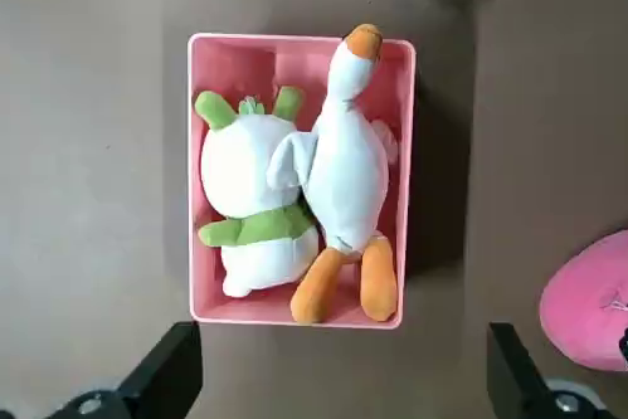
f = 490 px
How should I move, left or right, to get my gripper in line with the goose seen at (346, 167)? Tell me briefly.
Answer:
Left!
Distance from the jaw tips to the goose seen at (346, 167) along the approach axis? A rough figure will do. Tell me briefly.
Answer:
About 15in, forward only.
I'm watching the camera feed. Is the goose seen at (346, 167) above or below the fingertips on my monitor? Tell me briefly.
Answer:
The goose seen at (346, 167) appears above the fingertips in the image.
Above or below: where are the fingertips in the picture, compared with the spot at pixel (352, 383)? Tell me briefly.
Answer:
In the picture, the fingertips are above the spot at pixel (352, 383).
